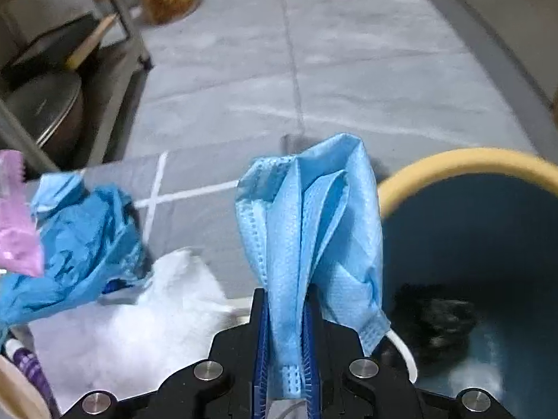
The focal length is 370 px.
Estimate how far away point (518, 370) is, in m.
0.33
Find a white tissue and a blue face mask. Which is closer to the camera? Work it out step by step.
White tissue: at (168, 311), depth: about 25.3 cm
Blue face mask: at (316, 228), depth: about 12.3 cm
Comparison: 12.3 < 25.3
Answer: blue face mask
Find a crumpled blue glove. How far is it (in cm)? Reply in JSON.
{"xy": [79, 251], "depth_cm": 25.8}
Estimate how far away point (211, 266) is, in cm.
30.1
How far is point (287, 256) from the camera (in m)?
0.12
